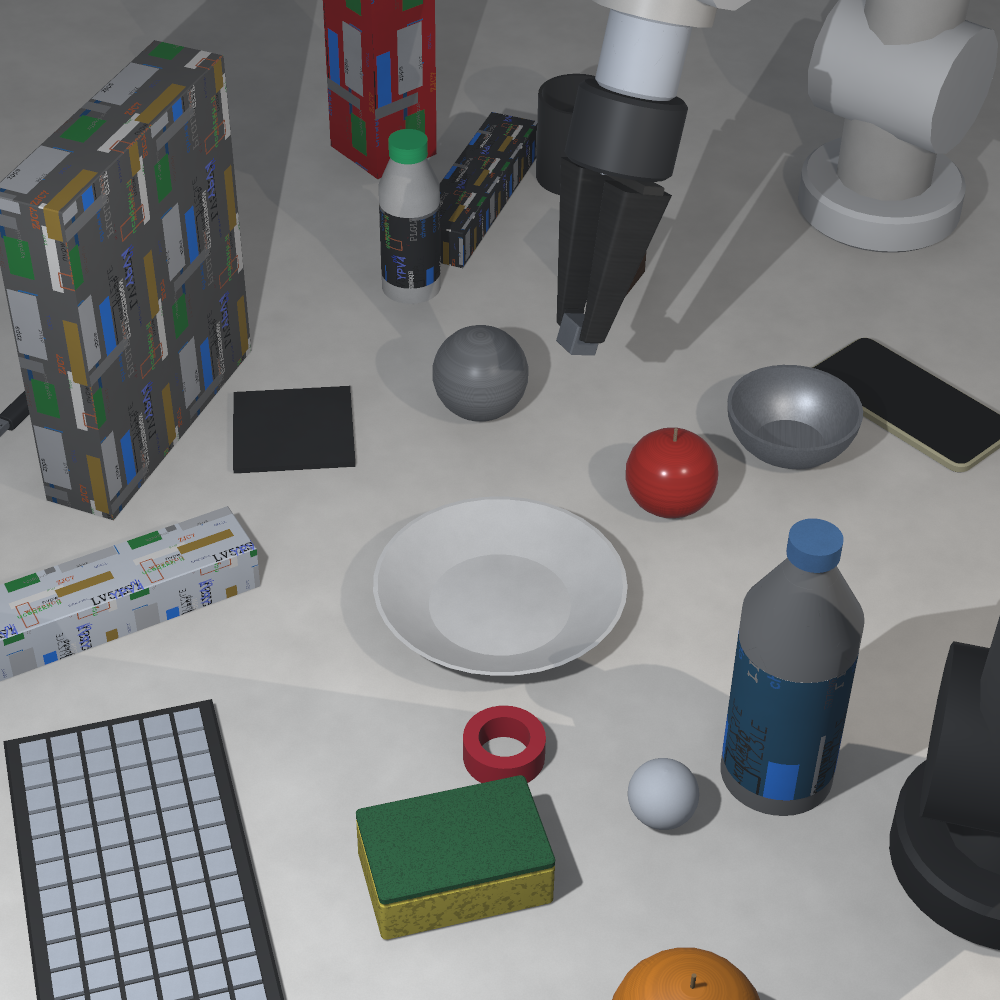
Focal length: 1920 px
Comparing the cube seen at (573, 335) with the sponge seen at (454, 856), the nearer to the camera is the sponge.
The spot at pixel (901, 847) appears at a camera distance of 3.7 ft.
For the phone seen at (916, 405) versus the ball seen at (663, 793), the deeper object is the phone.
